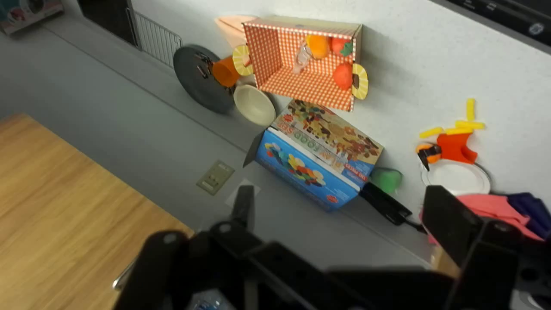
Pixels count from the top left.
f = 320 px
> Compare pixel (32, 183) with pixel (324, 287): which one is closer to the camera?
Pixel (324, 287).
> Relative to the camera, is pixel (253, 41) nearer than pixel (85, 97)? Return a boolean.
True
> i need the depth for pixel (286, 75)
83.2 cm.
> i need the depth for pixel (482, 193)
74.5 cm.
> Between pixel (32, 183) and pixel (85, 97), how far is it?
66.7 cm.
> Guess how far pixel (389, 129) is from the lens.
80.8 cm.
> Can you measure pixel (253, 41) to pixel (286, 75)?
13.6 cm.
